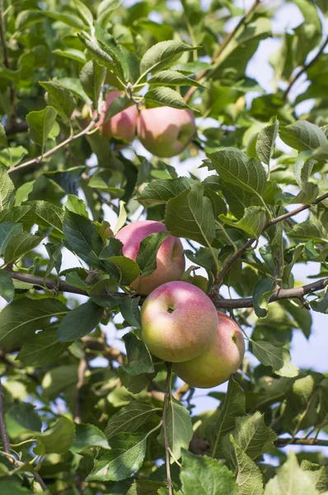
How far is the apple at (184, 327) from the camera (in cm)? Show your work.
Edges: (179, 281), (179, 362)
Real span ≈ 7.1 cm
Span in the image = 362 − 281 = 81 px
Focal length ≈ 2500 px
Distance = focal length × real span ÷ span in the image = 2500 × 7.1 ÷ 81 = 219.1 cm
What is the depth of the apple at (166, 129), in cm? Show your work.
Edges: (137, 132), (195, 132)
Real span ≈ 5.7 cm
Span in the image = 195 − 137 = 58 px
Distance = focal length × real span ÷ span in the image = 2500 × 5.7 ÷ 58 = 245.7 cm
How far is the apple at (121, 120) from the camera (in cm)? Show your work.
Edges: (120, 92), (109, 138)
Real span ≈ 4.6 cm
Span in the image = √((120 − 109)² + (138 − 92)²) = 47 px
Distance = focal length × real span ÷ span in the image = 2500 × 4.6 ÷ 47 = 244.7 cm
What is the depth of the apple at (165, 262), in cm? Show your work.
Edges: (126, 224), (148, 294)
Real span ≈ 6.5 cm
Span in the image = √((148 − 126)² + (294 − 224)²) = 73 px
Distance = focal length × real span ÷ span in the image = 2500 × 6.5 ÷ 73 = 222.6 cm
